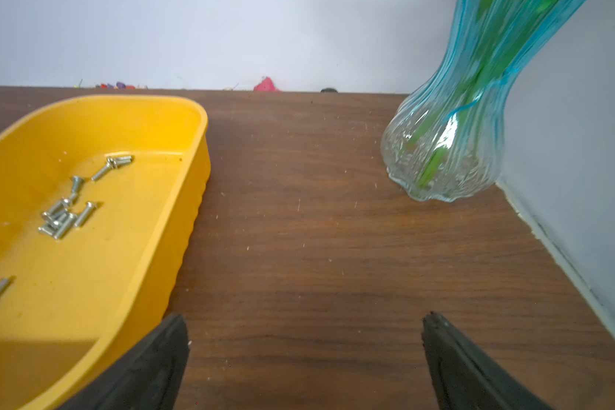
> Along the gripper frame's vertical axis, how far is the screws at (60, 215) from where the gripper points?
down: 36 millimetres
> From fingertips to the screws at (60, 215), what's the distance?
about 268 millimetres
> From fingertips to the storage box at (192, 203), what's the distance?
about 159 millimetres
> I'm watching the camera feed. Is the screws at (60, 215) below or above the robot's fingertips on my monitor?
above
